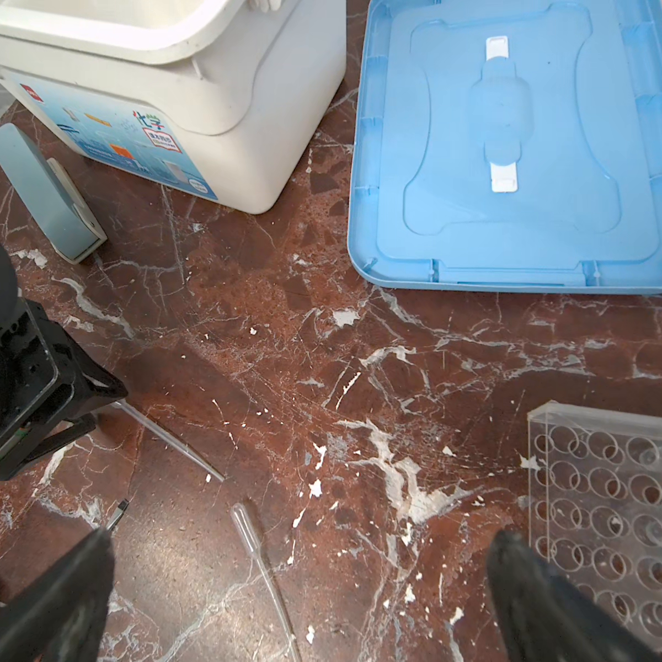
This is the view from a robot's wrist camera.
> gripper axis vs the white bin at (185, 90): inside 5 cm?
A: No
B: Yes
A
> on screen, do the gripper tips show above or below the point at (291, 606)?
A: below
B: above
B
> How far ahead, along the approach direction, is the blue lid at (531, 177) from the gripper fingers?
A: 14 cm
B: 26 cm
B
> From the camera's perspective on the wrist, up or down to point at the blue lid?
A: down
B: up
B
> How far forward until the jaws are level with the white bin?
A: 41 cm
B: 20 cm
B
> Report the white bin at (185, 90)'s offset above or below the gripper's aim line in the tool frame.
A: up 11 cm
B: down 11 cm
A
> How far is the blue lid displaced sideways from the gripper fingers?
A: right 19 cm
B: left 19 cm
A
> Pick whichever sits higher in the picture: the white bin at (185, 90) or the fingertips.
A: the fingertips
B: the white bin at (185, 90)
B
